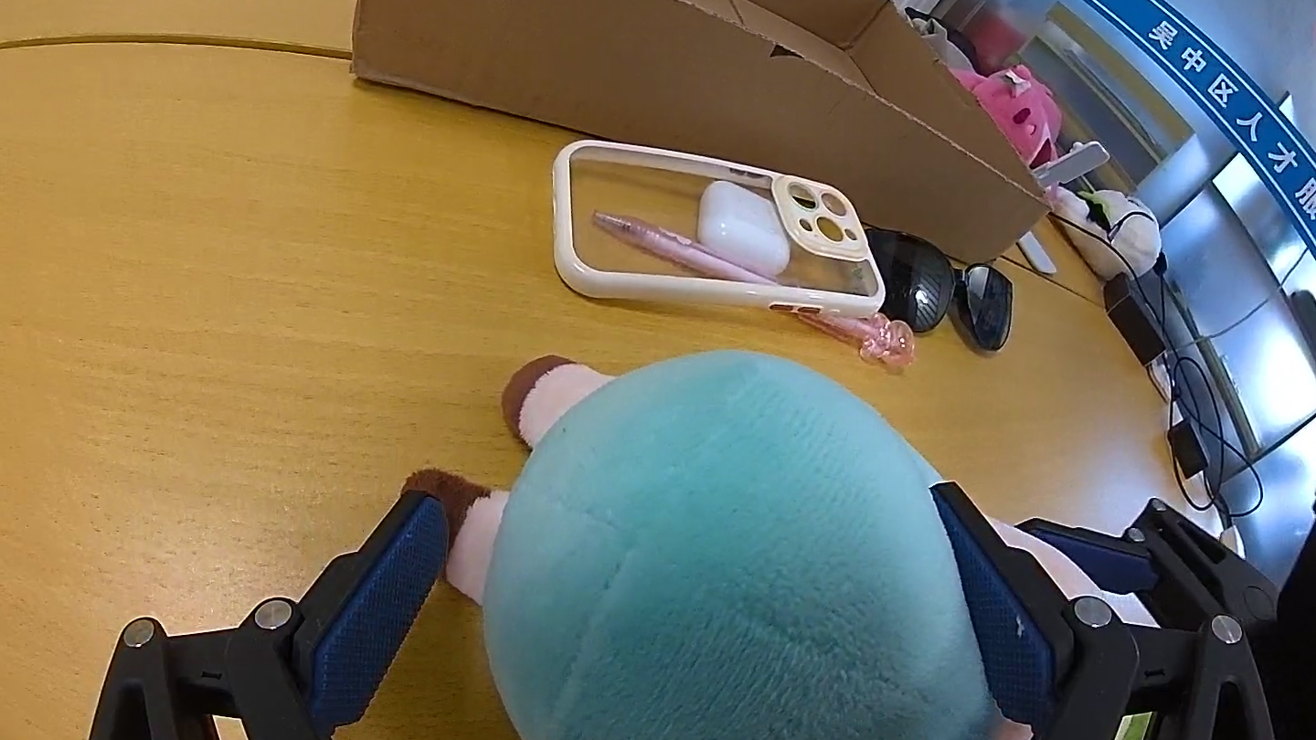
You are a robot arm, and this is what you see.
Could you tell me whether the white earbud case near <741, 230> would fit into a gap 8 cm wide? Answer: Yes.
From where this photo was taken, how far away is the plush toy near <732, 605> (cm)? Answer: About 7.7 cm.
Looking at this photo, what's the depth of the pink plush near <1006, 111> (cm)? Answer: About 59.9 cm.
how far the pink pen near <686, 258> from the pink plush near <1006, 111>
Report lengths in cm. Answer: About 61.8 cm.
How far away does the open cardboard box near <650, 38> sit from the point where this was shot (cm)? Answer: About 20.9 cm.
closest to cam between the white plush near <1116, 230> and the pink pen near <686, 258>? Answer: The pink pen.
